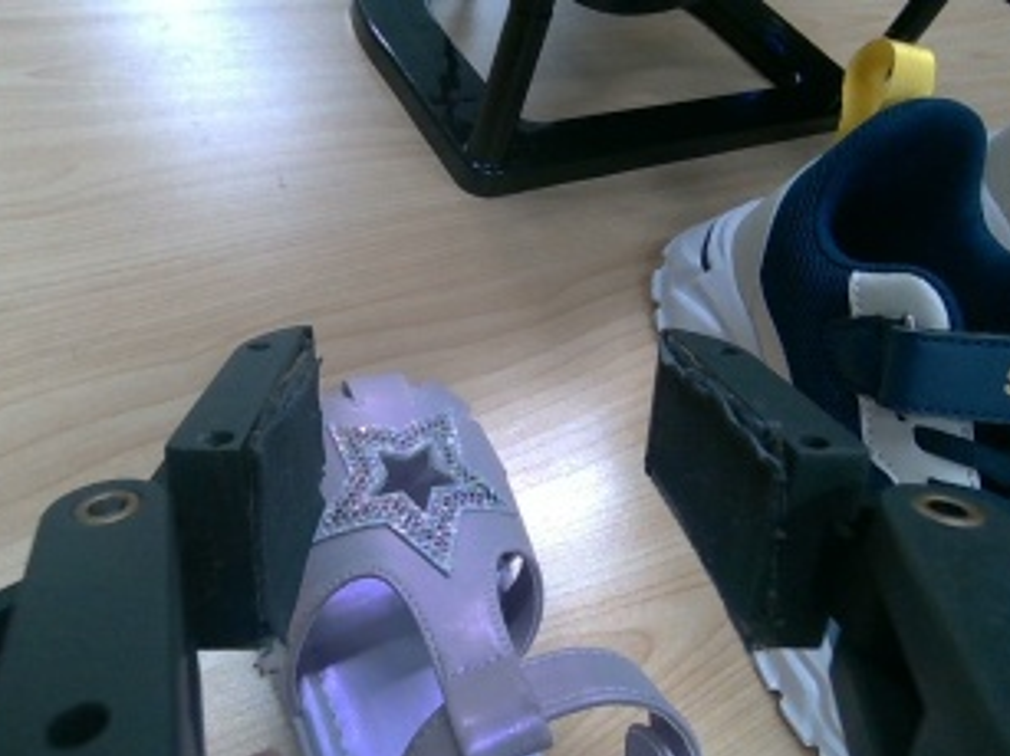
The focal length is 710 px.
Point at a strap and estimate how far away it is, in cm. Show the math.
Location: (1001, 379)
Edges: (966, 420), (972, 332)
Size in the image = √((972 - 966)² + (420 - 332)²) = 88 px
Physical size ≈ 2.1 cm
Depth = focal length · physical size / size in the image = 710 · 2.1 / 88 = 16.9 cm
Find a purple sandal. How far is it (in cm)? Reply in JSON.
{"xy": [452, 632], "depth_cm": 13.8}
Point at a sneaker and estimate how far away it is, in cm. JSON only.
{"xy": [853, 277], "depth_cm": 19.1}
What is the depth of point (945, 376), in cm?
16.7
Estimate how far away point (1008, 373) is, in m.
0.17
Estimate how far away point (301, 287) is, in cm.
25.5
